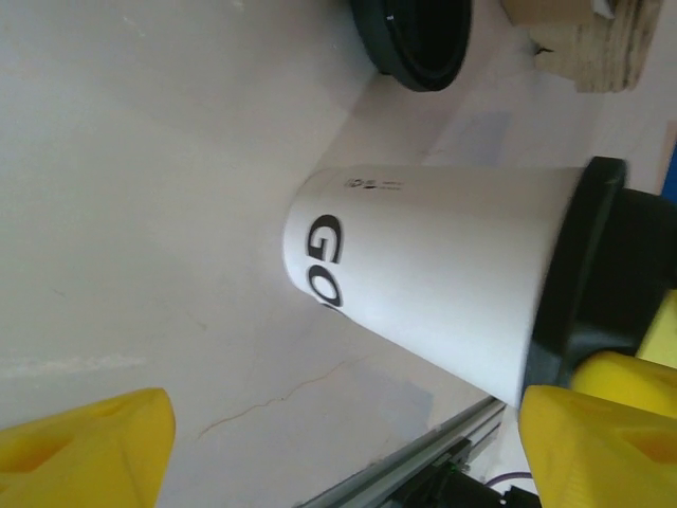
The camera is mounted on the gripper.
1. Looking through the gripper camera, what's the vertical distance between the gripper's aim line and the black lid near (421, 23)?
up by 86mm
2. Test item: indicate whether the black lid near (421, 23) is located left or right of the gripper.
right
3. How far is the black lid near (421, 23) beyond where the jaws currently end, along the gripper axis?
166mm
